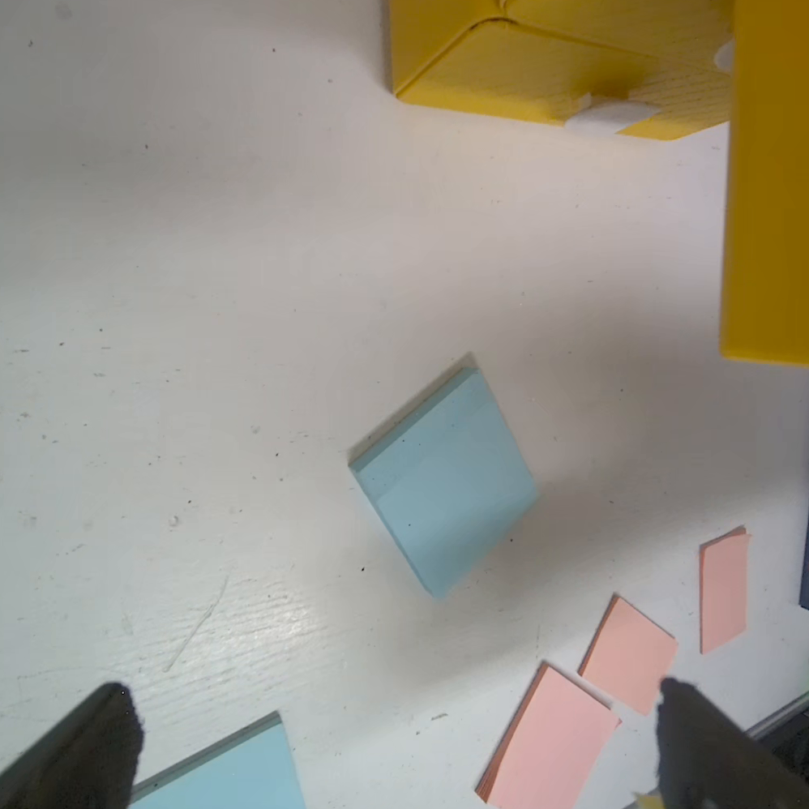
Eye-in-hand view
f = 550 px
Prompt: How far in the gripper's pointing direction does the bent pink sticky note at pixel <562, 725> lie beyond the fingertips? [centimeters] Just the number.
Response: 15.0

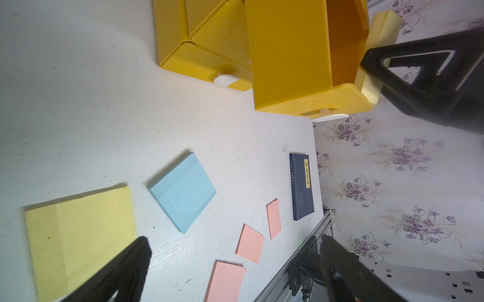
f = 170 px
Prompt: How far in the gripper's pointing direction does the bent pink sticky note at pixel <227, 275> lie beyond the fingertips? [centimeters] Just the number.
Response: 10.9

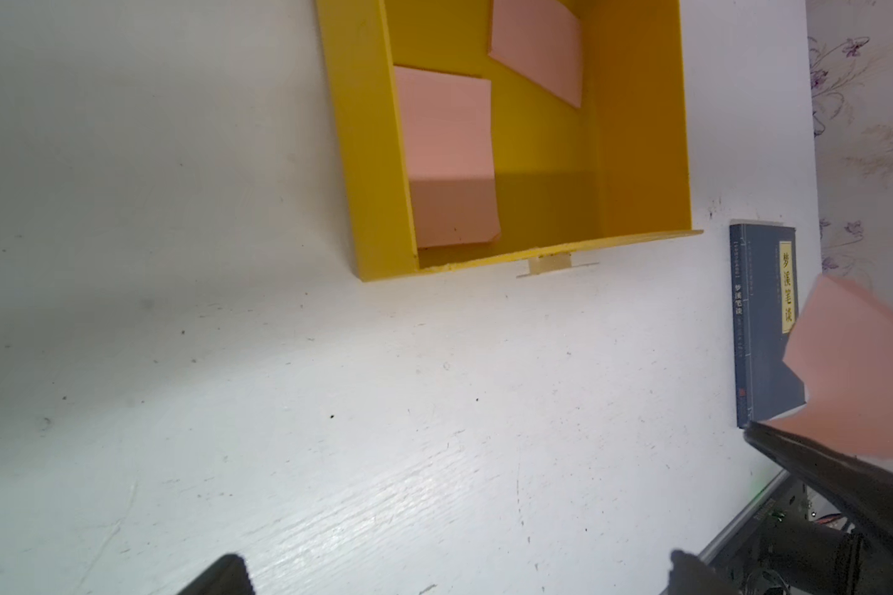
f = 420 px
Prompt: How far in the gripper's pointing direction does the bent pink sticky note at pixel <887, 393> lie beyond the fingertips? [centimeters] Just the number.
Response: 4.3

